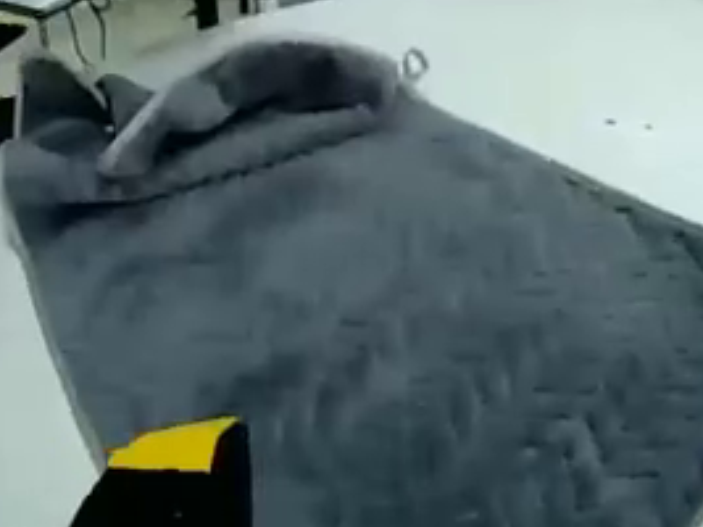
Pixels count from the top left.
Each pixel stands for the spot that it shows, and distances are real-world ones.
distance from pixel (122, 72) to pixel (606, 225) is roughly 544 millimeters
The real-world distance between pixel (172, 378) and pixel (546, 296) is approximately 198 millimeters.
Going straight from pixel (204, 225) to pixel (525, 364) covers 214 millimeters.
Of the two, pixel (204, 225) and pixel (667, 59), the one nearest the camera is pixel (204, 225).
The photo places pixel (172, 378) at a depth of 266 millimeters.
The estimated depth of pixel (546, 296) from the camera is 281 millimeters.
